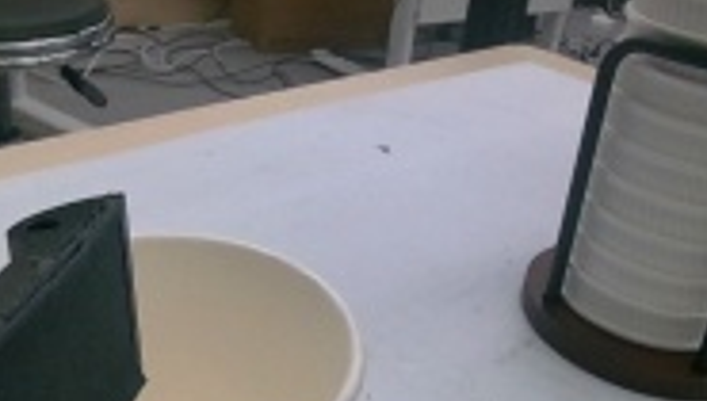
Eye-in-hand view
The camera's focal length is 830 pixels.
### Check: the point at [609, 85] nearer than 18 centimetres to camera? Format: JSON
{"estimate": false}

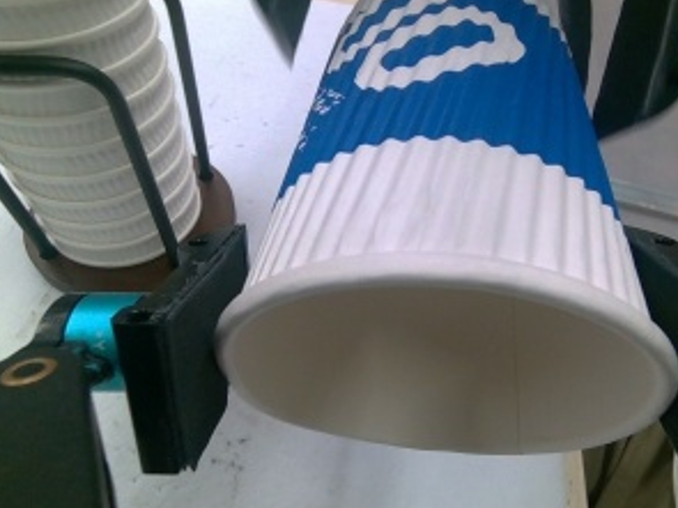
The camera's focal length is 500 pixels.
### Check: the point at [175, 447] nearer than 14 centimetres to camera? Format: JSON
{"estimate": true}

